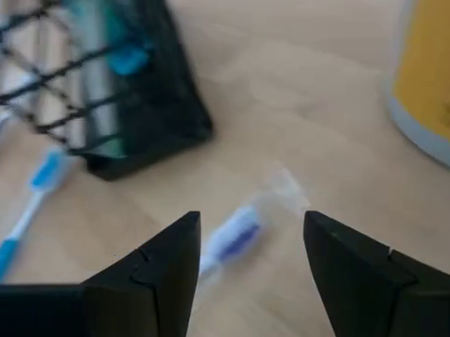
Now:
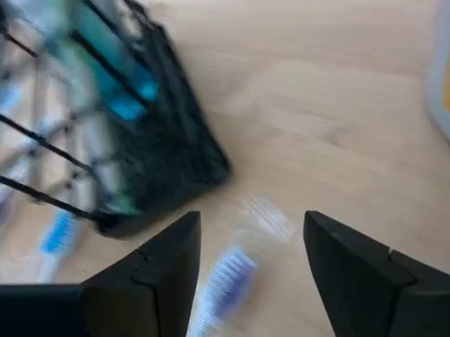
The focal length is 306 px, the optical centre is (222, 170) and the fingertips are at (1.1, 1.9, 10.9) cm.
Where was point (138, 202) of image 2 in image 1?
[127, 148]
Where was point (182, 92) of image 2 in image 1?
[176, 55]
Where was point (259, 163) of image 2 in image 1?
[237, 126]
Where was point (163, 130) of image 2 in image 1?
[155, 86]
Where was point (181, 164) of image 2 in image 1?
[170, 119]
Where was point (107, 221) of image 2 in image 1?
[98, 160]
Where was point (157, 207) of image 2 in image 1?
[145, 154]
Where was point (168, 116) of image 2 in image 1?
[162, 75]
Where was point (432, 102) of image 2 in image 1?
[386, 91]
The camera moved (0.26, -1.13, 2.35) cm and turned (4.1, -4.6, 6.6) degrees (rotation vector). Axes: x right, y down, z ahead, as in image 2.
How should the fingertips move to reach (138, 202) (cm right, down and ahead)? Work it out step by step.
In image 1: (127, 148)
Lens distortion: small
With the camera's turn undone = (127, 148) rotated by (-4.1, 4.6, -6.6) degrees = (153, 180)
Shift in y = 180 - 202 = -22 px
Pixels from centre = 180 - 170 = 10 px
Depth = (focal length * move down - pixels from centre * move ahead) / shift = (306 * (-1.13) - 10 * 2.35) / (-22) = (-345.78 - 23.5) / (-22) = -369.28 / (-22) = 16.8 cm
Right of the camera = (x - centre x) * depth / focal length = (138 - 222) * 16.8 / 306 = -4.6 cm
Down from the camera = (y - centre y) * depth / focal length = (202 - 170) * 16.8 / 306 = 1.8 cm
From the fingertips = (right, down, depth) - fingertips = (-4.6, 1.8, 16.8) - (1.1, 1.9, 10.9) = (-5.7, -0.1, 5.9) cm
Would the fingertips close on that exact spot? no
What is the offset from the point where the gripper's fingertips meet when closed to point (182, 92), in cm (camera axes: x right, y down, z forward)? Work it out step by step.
In image 1: (176, 55)
Lens distortion: small
With the camera's turn undone = (176, 55) rotated by (-4.1, 4.6, -6.6) degrees = (190, 85)
Shift in x = 190 - 182 = 8 px, too small to triangulate
Depth by eye ≈ 19.0 cm
Right of the camera = (x - centre x) * depth / focal length = (182 - 222) * 19.0 / 306 = -2.5 cm
Down from the camera = (y - centre y) * depth / focal length = (92 - 170) * 19.0 / 306 = -4.8 cm
From the fingertips = (right, down, depth) - fingertips = (-2.5, -4.8, 19.0) - (1.1, 1.9, 10.9) = (-3.6, -6.7, 8.1) cm
Would the fingertips close on that exact spot? no
